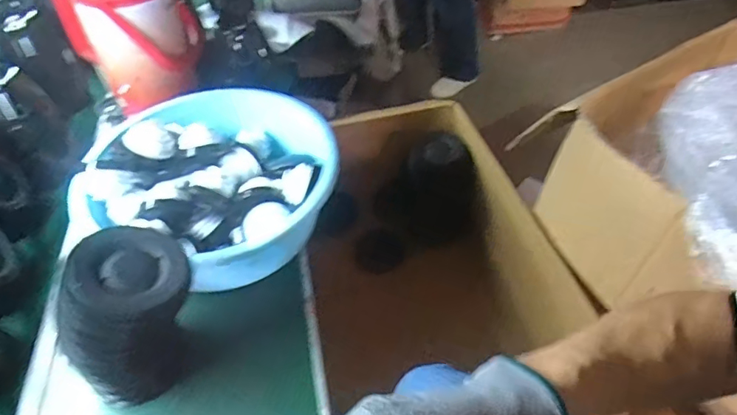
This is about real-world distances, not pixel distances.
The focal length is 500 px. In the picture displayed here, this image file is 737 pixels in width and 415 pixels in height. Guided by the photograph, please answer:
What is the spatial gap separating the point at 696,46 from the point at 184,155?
936 mm

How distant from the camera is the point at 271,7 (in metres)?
1.407

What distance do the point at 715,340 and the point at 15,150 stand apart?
96.0 centimetres

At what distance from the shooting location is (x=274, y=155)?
2.849 ft

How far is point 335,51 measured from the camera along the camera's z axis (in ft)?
5.378

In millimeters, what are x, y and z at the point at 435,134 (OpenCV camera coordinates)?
(156, -172, 1167)

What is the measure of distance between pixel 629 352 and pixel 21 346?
2.492 feet

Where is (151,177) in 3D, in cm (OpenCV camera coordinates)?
(-32.0, -4.4, 73.2)

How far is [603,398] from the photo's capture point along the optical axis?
1.028 ft

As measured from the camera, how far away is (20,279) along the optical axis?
0.736 metres

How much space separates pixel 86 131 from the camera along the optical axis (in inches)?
43.93

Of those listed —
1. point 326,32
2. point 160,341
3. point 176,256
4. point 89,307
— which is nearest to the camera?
point 89,307

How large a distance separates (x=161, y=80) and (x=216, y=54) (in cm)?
12.5

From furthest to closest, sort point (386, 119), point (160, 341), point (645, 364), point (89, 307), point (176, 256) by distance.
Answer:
point (386, 119) > point (160, 341) > point (176, 256) > point (89, 307) > point (645, 364)

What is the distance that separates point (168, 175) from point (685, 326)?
66.5 cm

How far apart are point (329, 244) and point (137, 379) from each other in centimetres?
69.8

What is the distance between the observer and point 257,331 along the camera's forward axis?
68.8cm

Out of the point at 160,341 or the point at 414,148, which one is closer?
the point at 160,341

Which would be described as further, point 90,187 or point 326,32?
point 326,32

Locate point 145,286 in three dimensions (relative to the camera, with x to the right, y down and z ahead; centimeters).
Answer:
(-22.6, 8.1, 50.7)

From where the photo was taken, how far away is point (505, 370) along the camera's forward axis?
30.4cm

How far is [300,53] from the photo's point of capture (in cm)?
166.6
